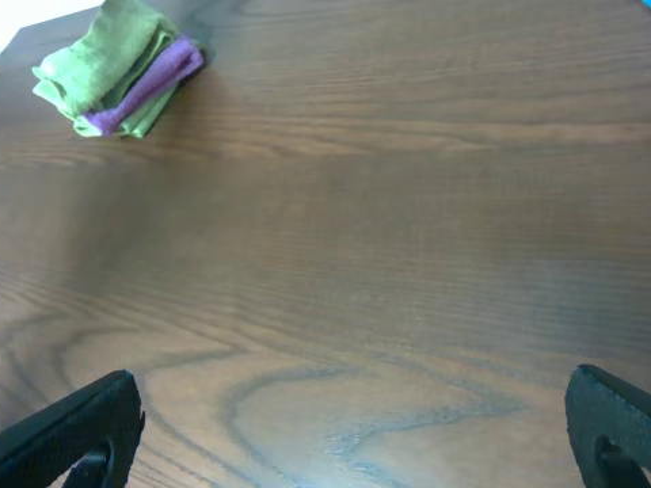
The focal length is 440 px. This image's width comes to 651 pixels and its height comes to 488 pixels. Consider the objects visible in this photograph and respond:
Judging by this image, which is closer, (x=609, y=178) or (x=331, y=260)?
(x=609, y=178)

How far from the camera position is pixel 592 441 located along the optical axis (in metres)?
0.084

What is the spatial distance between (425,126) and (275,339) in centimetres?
20.7

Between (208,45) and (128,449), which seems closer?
(128,449)

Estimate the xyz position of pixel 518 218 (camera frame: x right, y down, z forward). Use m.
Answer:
(0.130, -0.017, 0.290)

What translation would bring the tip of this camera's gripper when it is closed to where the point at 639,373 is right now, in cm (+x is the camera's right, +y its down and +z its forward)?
(16.2, 3.4, 12.9)

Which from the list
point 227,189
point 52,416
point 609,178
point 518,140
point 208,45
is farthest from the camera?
point 208,45

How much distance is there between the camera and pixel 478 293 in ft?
0.918

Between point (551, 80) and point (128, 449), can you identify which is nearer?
point (128, 449)

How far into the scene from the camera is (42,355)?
42.8cm

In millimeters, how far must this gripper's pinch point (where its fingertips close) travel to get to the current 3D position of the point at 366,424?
196

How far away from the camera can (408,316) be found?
0.293 meters

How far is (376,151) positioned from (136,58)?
314 millimetres

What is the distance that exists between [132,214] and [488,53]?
37.8 centimetres

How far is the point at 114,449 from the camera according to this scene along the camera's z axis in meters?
0.088

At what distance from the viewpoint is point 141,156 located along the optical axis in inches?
20.04

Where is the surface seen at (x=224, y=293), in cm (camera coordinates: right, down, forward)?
(-8.3, 4.1, 36.8)

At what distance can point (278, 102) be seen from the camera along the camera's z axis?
0.450m

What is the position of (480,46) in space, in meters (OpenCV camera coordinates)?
(0.134, -0.170, 0.371)

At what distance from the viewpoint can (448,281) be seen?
29.2cm

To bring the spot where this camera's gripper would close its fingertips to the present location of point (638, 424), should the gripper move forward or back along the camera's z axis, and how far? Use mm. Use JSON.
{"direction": "back", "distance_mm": 25}

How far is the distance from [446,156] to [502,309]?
12.9cm

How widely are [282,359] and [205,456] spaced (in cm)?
8.4

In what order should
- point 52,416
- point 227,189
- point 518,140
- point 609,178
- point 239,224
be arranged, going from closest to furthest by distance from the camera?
point 52,416, point 609,178, point 518,140, point 239,224, point 227,189

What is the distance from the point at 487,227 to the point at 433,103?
0.128 m

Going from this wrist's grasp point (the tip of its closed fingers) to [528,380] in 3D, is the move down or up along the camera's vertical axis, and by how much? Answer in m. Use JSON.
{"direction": "down", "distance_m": 0.043}

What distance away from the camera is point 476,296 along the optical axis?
11.00 inches
